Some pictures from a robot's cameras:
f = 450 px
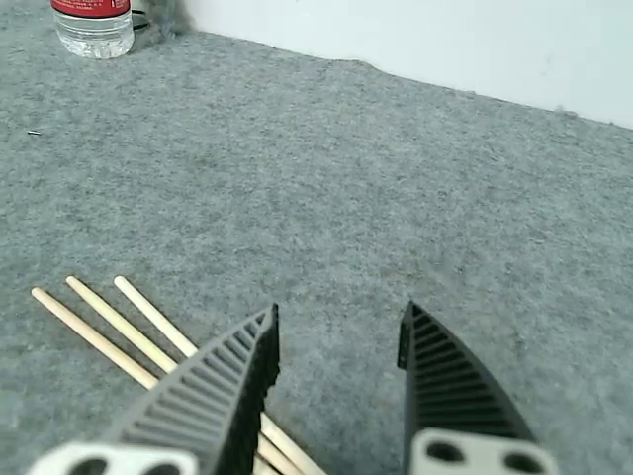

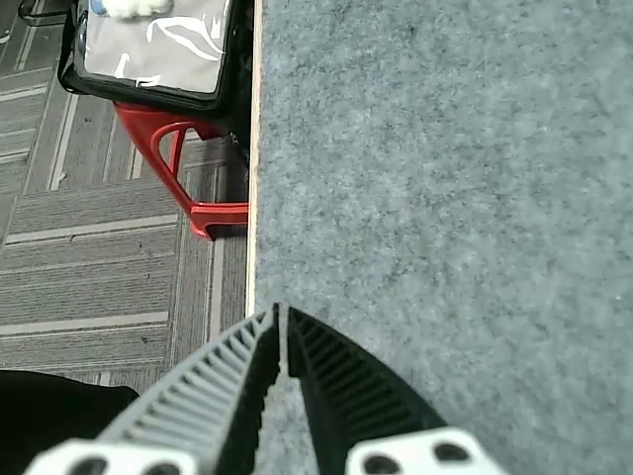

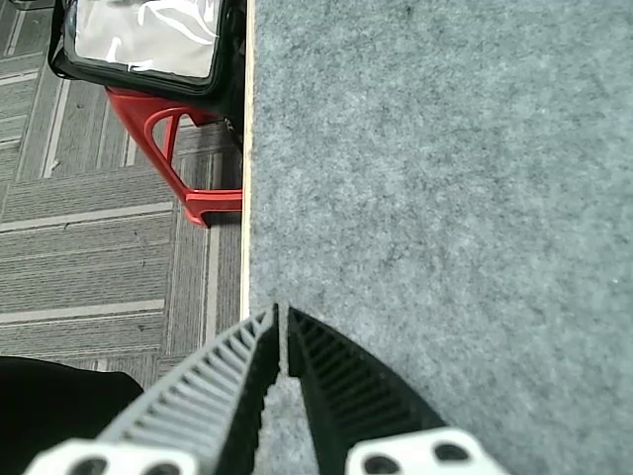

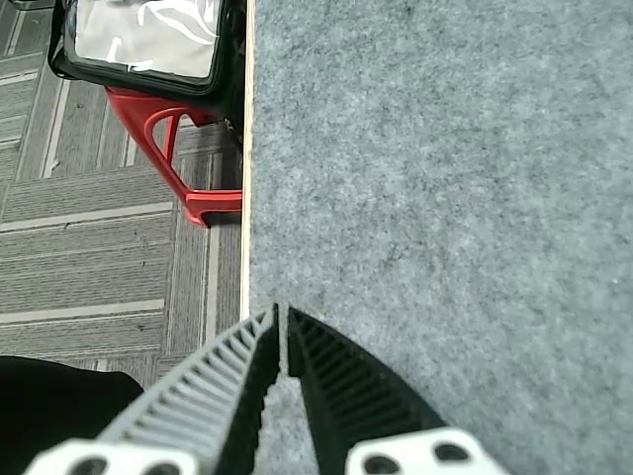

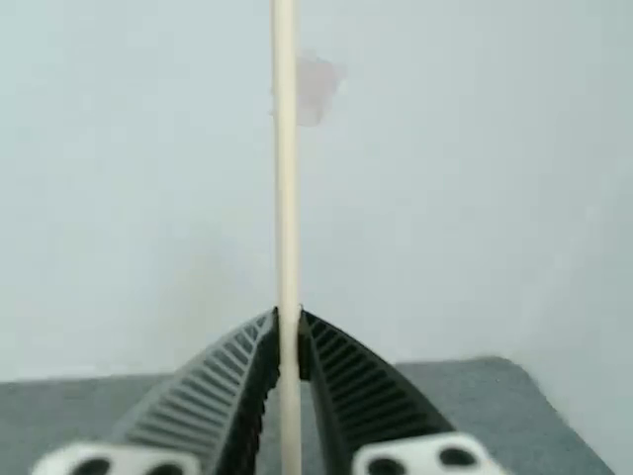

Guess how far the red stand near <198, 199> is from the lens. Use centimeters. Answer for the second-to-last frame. 121.3
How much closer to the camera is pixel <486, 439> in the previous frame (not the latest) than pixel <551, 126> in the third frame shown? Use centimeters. 3.1
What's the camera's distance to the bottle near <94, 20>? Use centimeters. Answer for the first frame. 36.7
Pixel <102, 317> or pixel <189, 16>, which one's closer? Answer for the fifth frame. pixel <189, 16>
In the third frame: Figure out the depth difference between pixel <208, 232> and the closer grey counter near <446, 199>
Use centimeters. 110.8
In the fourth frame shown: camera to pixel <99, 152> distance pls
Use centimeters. 147.3
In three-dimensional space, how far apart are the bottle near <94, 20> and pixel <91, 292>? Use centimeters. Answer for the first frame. 25.7
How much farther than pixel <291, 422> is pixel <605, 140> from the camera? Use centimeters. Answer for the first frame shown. 18.5
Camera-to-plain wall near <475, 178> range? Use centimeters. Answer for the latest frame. 56.1
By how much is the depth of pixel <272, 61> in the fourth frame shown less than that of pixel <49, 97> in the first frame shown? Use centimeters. 12.6
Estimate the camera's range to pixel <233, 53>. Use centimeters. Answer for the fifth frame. 37.8
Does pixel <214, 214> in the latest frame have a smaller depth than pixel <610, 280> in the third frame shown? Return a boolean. false
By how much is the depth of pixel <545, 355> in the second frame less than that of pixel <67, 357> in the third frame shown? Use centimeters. 108.3
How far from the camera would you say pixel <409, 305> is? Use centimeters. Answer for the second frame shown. 16.5
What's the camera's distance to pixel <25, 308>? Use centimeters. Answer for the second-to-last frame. 131.8
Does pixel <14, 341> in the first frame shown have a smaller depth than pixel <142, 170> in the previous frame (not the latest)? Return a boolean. true
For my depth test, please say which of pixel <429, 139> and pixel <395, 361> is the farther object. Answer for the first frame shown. pixel <429, 139>
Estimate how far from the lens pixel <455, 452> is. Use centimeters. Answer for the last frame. 7.6
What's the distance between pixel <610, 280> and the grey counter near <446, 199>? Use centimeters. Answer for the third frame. 6.1
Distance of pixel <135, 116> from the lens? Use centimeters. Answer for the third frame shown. 98.2
